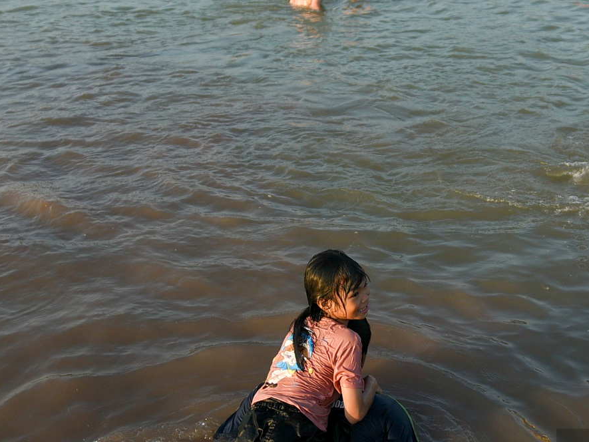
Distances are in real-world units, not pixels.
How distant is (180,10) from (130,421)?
1105 centimetres

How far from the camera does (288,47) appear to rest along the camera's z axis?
11.8 meters

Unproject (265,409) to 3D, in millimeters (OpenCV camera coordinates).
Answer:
(-118, 847, 3701)

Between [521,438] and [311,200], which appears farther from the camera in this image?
[311,200]

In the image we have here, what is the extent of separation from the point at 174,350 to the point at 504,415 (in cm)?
206

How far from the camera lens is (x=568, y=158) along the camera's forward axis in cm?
732

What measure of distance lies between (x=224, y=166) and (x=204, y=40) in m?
5.23

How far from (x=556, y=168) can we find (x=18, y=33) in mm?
9569

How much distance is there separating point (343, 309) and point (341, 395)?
48cm

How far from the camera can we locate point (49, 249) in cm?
640

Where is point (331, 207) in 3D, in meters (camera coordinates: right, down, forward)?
(0.32, -0.12, 6.73)

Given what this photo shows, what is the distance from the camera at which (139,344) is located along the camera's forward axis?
521 cm

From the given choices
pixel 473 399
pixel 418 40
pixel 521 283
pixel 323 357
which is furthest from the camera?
pixel 418 40

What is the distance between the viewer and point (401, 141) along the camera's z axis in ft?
26.0

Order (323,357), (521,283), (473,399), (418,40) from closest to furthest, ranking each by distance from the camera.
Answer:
1. (323,357)
2. (473,399)
3. (521,283)
4. (418,40)

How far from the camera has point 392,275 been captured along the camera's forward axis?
5.73m

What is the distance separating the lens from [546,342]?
16.0 feet

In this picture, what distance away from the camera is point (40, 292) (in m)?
5.86

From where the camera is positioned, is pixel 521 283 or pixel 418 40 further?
pixel 418 40

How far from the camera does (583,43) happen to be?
10892 mm

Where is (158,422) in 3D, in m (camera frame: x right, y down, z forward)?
(-0.72, 1.08, 4.51)

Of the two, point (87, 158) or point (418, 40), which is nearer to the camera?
point (87, 158)

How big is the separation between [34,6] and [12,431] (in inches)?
482
